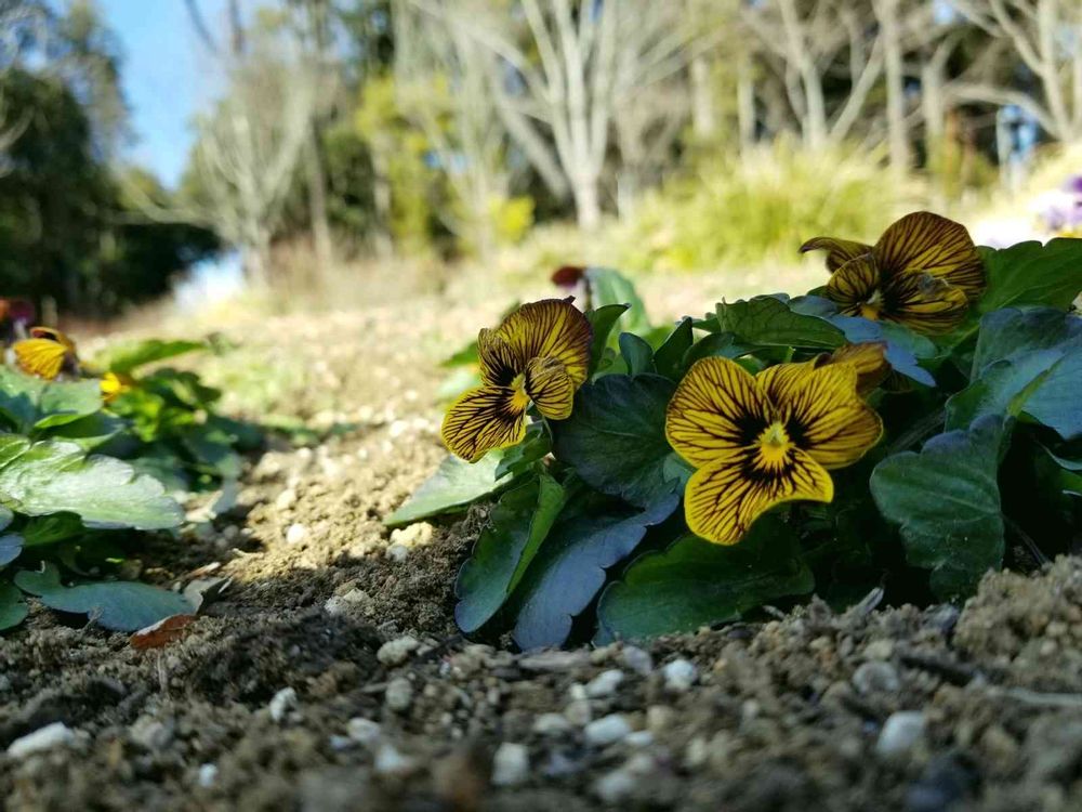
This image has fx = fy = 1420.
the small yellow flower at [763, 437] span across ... 38 millimeters
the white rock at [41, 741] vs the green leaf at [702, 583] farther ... the green leaf
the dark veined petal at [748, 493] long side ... 29 millimeters
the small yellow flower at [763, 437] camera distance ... 280 millimeters
